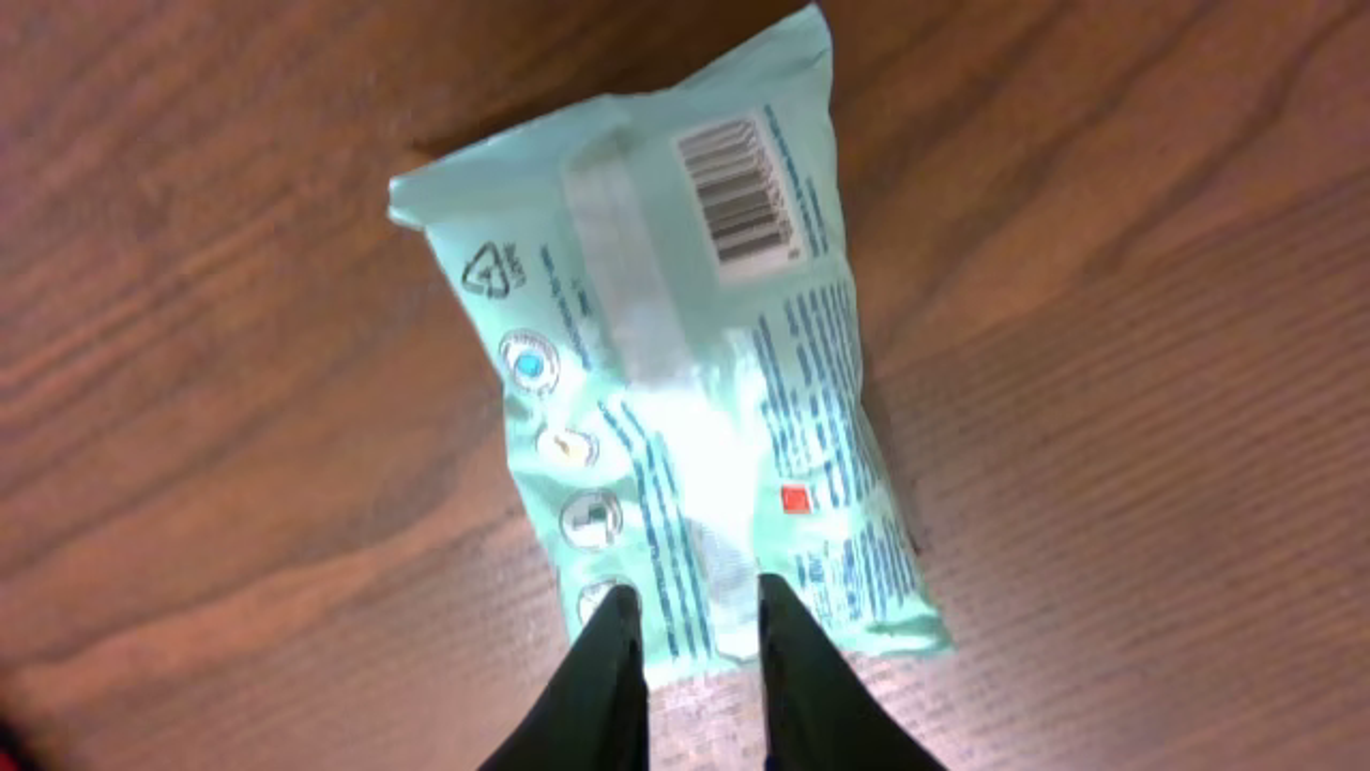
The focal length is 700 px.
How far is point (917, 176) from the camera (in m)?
0.139
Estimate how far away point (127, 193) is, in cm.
14.7
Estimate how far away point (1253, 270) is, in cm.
14.1
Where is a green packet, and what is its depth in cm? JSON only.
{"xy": [630, 225], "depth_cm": 11.9}
